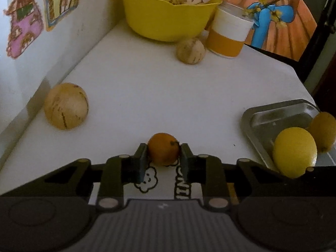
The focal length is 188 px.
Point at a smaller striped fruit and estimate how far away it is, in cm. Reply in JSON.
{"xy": [190, 51], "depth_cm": 29.2}
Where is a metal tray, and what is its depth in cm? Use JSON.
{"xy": [281, 115], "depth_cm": 24.9}
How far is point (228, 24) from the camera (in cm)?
31.8
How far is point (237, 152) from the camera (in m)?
0.192
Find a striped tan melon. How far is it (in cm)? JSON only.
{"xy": [66, 106], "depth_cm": 15.2}
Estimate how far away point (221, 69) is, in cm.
32.3
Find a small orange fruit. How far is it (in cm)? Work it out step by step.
Location: (163, 149)
Opposite edges: (162, 132), (165, 166)
Apparent size = √((165 − 162)² + (166 − 132)²) = 34 px
Actual size ≈ 2.8 cm
Depth = focal length × actual size / apparent size = 188 × 2.8 / 34 = 15.5 cm
